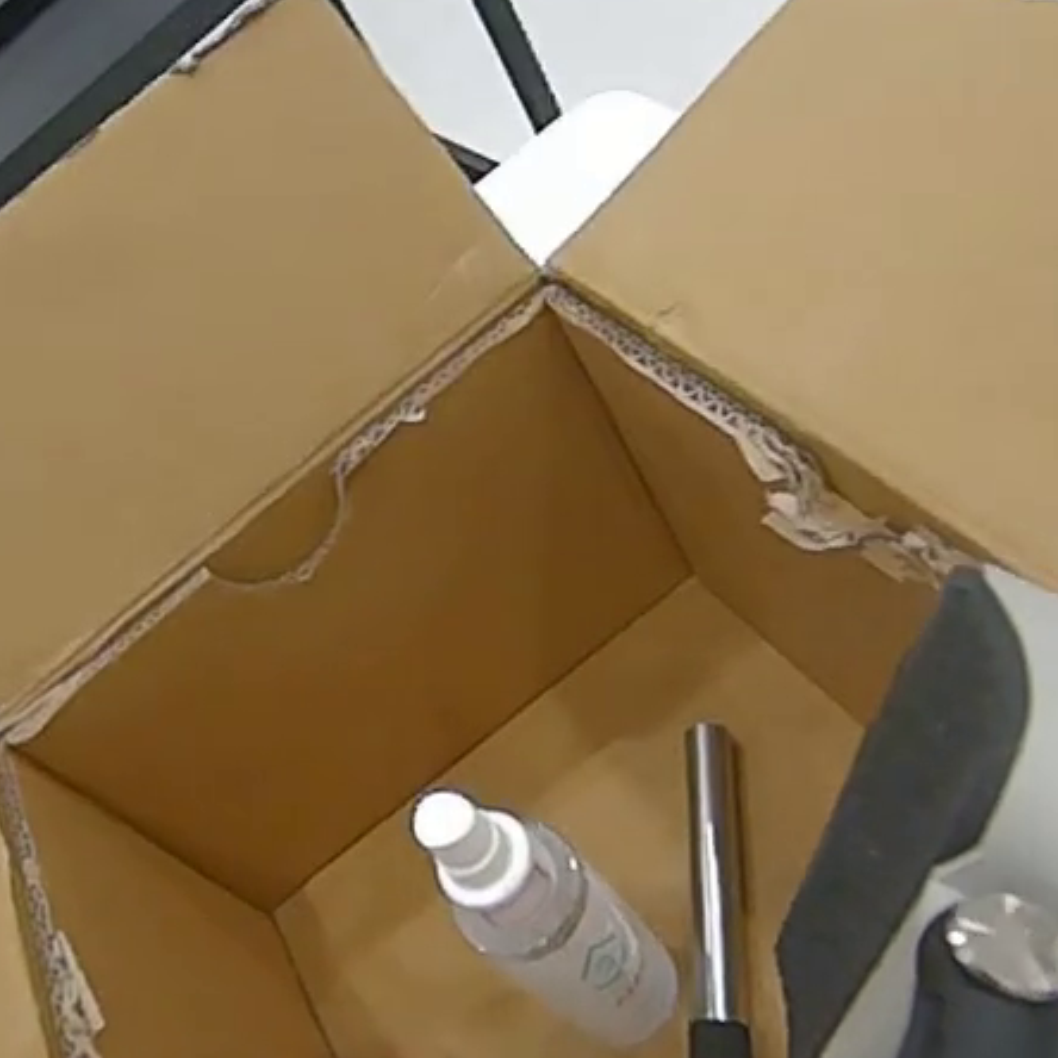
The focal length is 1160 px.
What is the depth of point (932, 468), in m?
0.242
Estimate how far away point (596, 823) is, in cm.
41.5
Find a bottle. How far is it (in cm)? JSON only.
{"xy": [546, 909], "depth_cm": 29.8}
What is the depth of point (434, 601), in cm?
40.5
